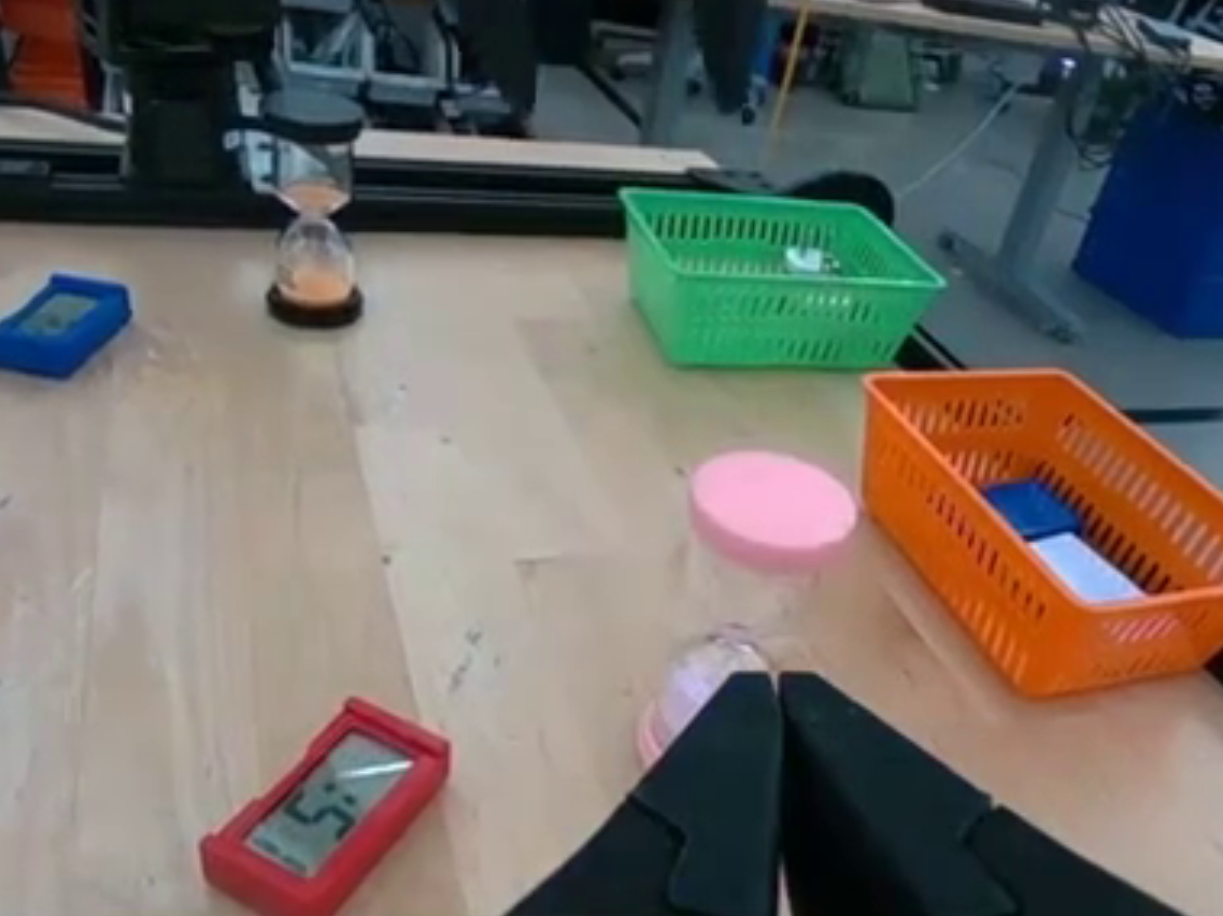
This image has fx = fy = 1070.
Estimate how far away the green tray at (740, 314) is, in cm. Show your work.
Real size ~ 16.0 cm
Edge pixels: (632, 277), (945, 284)
Size in pixels = sqrt((945 - 632)**2 + (284 - 277)**2) = 313 px
Distance = focal length * real size / size in pixels = 1070 * 16.0 / 313 = 54.7 cm
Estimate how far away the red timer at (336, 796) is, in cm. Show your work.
Real size ~ 6.3 cm
Edge pixels: (245, 903), (402, 719)
Size in pixels = sqrt((402 - 245)**2 + (903 - 719)**2) = 242 px
Distance = focal length * real size / size in pixels = 1070 * 6.3 / 242 = 27.9 cm
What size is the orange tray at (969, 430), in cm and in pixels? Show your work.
Real size ~ 16.3 cm
Edge pixels: (866, 386), (1205, 660)
Size in pixels = sqrt((1205 - 866)**2 + (660 - 386)**2) = 436 px
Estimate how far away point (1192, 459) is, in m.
2.279
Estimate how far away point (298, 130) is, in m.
0.458
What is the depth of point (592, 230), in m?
0.655
